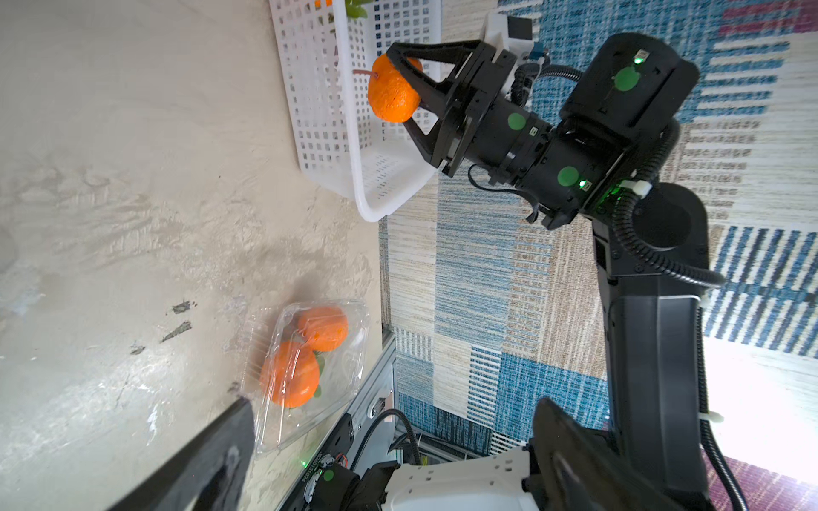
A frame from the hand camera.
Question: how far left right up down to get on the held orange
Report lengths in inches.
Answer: 0.1 left, 3.4 up

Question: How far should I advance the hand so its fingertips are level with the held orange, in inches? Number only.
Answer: 9.9

